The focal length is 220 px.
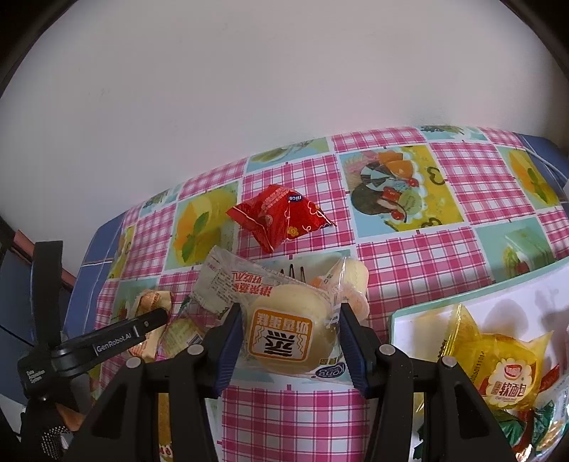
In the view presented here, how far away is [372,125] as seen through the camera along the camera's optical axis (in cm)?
25.0

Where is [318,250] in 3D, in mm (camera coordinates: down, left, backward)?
(1, -28, -203)

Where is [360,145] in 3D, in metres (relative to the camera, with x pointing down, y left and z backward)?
(-0.130, -0.091, -0.241)

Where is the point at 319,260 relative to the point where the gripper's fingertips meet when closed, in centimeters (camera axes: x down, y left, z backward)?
(-2.7, -2.8, -6.8)

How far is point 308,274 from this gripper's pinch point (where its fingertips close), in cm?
6.9

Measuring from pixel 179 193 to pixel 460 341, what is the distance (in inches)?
15.76

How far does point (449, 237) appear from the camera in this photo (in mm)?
163

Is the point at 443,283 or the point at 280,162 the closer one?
the point at 443,283

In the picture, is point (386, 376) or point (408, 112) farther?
point (408, 112)

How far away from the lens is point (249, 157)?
304mm

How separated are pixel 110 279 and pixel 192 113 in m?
0.330

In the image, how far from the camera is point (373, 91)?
0.210m

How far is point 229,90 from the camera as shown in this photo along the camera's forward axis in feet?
0.730

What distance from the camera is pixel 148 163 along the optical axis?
31.6 centimetres

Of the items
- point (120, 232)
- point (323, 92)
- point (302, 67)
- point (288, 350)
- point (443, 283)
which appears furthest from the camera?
point (120, 232)

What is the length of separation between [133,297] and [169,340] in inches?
5.46

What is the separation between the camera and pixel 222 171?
12.17 inches

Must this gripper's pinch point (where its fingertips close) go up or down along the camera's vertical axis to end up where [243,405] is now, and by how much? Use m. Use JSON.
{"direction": "down", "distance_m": 0.096}

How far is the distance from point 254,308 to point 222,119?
0.271m

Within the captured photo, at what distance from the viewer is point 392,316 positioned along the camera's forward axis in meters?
0.124

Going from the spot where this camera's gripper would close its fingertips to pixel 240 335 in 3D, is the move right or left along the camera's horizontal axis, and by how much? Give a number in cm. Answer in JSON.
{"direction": "left", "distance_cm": 2.5}

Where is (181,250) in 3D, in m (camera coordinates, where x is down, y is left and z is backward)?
(0.001, 0.142, -0.268)

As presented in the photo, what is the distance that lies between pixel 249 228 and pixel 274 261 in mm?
43

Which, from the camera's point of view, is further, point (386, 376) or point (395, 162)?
point (395, 162)

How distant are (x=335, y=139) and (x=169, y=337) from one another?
1.003ft

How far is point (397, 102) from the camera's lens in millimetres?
216

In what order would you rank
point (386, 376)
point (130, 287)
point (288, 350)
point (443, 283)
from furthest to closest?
1. point (130, 287)
2. point (443, 283)
3. point (288, 350)
4. point (386, 376)
